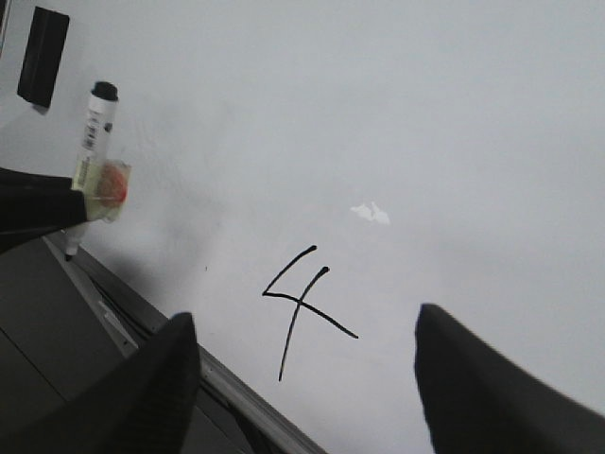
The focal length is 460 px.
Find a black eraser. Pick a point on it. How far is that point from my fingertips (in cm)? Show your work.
Where the fingertips would meet: pixel (309, 342), depth ≈ 11.7 cm
Black eraser: pixel (43, 57), depth ≈ 59.8 cm
Forward = object depth - fingertip depth = 59.8 - 11.7 = 48.1 cm
Right of the fingertips ≈ -33.8 cm
Down from the fingertips ≈ -23.6 cm
Straight-line distance = √(forward² + right² + down²) = √(48.1² + (-33.8)² + (-23.6)²) = 63.3 cm
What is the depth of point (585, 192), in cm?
22.3
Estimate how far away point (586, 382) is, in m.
0.217
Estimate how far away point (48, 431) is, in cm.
6.7
